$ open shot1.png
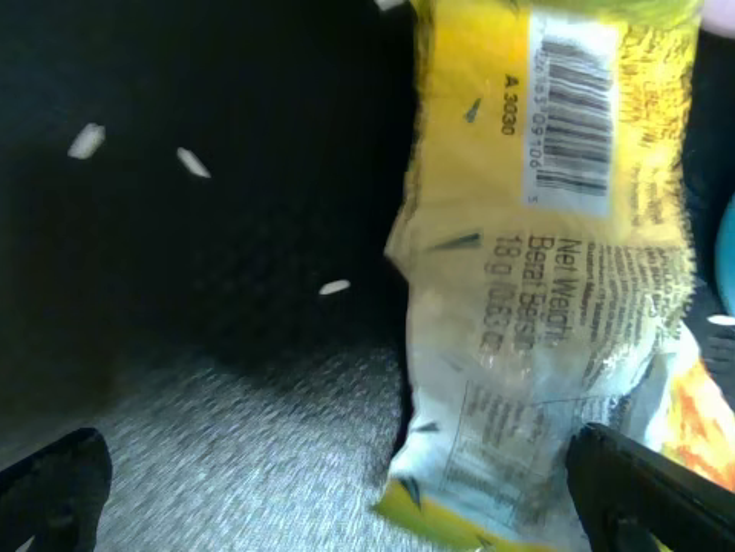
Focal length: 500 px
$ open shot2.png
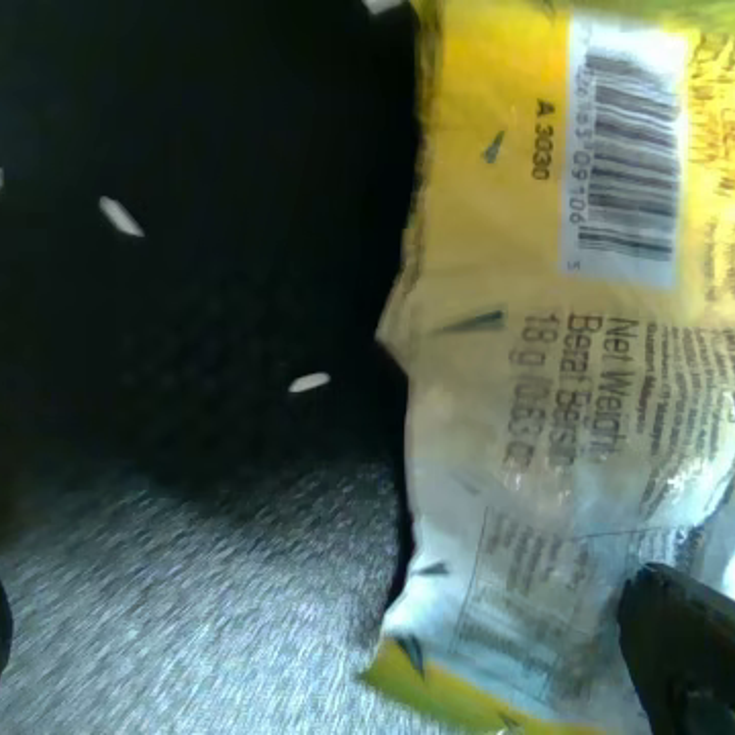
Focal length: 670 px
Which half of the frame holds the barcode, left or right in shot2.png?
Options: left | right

right

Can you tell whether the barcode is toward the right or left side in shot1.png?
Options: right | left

right

